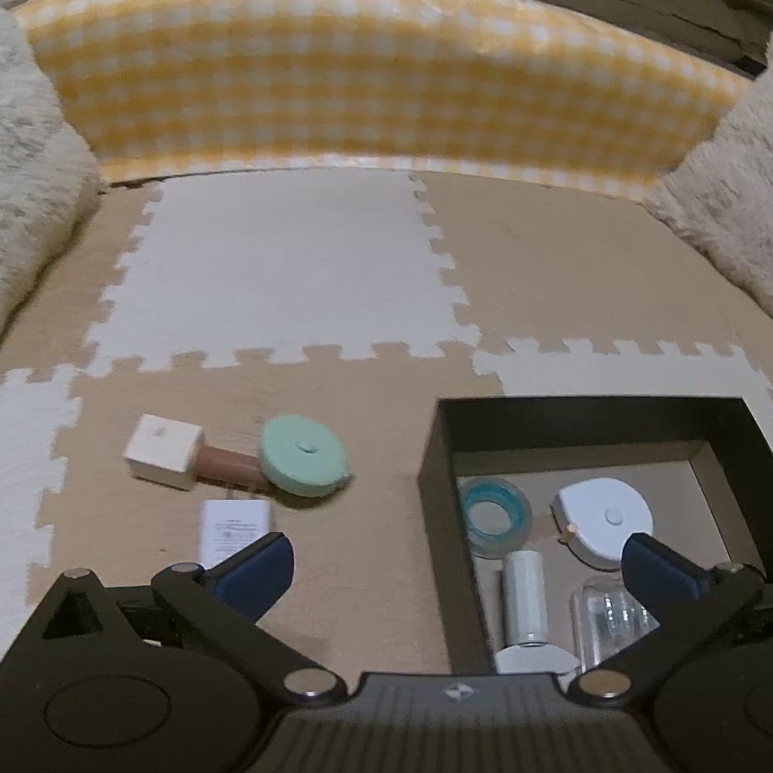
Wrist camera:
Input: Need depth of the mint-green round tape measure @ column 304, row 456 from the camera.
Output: approximately 25.0 centimetres
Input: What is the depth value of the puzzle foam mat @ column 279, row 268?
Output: approximately 37.3 centimetres
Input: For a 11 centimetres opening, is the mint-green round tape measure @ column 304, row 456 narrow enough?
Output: yes
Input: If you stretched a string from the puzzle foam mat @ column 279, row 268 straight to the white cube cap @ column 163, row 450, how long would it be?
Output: approximately 19.6 centimetres
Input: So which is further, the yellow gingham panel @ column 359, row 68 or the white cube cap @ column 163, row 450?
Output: the yellow gingham panel
